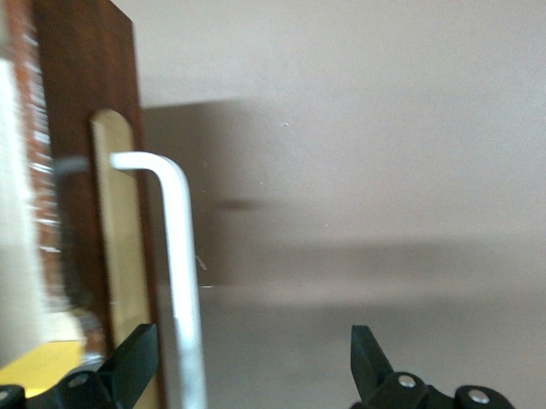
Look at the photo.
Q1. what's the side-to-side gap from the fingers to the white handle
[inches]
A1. left: 1.4

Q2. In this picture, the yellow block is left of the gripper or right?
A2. left

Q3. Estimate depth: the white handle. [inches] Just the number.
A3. 6.1

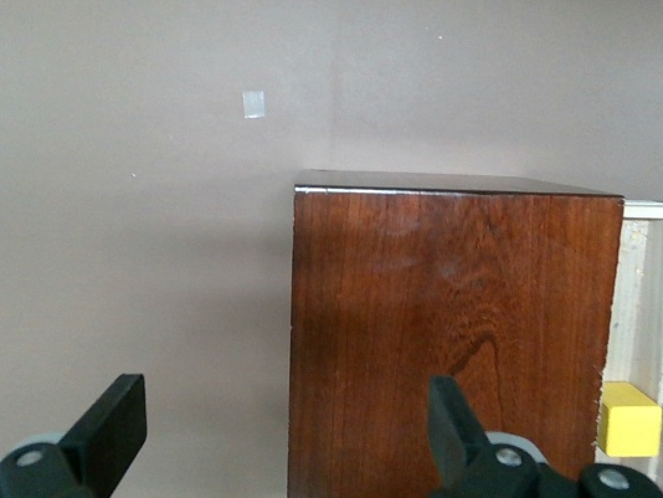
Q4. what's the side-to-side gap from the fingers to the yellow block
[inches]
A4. right: 11.6

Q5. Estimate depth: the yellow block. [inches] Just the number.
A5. 17.2

